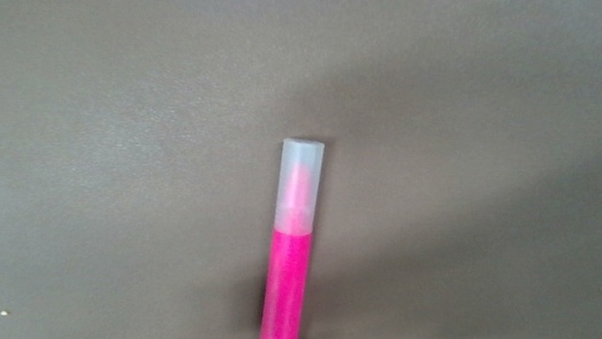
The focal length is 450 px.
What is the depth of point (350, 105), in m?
0.169
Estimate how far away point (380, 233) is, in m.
0.178
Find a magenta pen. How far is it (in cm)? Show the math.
Position in the image: (287, 308)
Edge pixels: (266, 289), (304, 294)
Span in pixels = √((304 − 266)² + (294 − 289)²) = 38 px
True span ≈ 1.5 cm
Distance = focal length × true span / span in pixels = 450 × 1.5 / 38 = 17.8 cm
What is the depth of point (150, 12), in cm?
17.1
